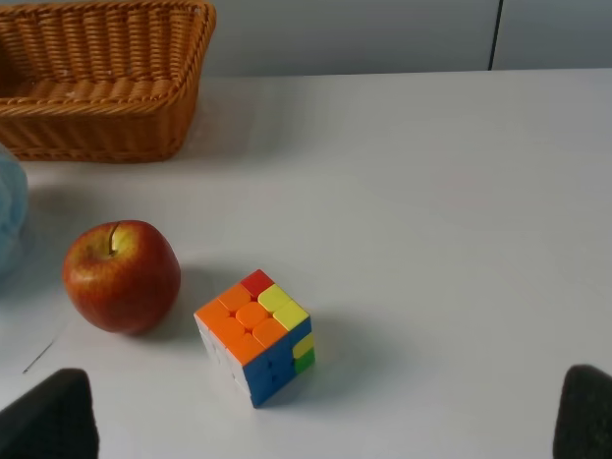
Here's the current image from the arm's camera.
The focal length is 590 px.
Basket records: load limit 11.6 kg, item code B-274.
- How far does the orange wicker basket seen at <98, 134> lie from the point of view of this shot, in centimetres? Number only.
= 53.2
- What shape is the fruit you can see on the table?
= The fruit is roundish, with a dip at the top around its stem.
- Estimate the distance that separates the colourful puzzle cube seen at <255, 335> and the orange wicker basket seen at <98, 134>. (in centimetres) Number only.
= 27.3
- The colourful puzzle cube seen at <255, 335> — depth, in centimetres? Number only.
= 36.6
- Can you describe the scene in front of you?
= I'm looking down at a pale, smooth tabletop with a red apple and a colourful puzzle cube on it. A brown woven basket sits at the back left, and part of something light blue shows at the left edge. Two dark gripper fingertips are visible in the lower corners, and most of the right side of the table is empty.
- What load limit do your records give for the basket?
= 11.6 kg
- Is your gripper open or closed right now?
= Open
